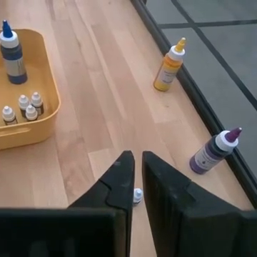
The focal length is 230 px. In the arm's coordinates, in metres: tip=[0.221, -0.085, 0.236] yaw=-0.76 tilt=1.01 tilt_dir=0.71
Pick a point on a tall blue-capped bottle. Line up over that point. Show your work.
Tall blue-capped bottle: pixel (13, 58)
Where the gripper would land: (90, 252)
Gap right in the image ≈ -0.152 m
Gap up in the image ≈ 0.273 m
Image right, in the arm's axes = (cos(yaw), sin(yaw)) = (cos(-0.76), sin(-0.76)) = (0.725, -0.689)
Image up, in the arm's axes = (-sin(yaw), cos(yaw)) = (0.689, 0.725)
Move = gap right × image right + gap up × image up = -0.152 × (0.725, -0.689) + 0.273 × (0.689, 0.725) = (0.078, 0.303) m
New position = tip + move = (0.221, -0.085) + (0.078, 0.303) = (0.299, 0.218) m
Length of the move = √(0.078² + 0.303²) = 0.313 m
Lined up before moving (within 0.02 m)? 0.313 ≥ 0.02, so no
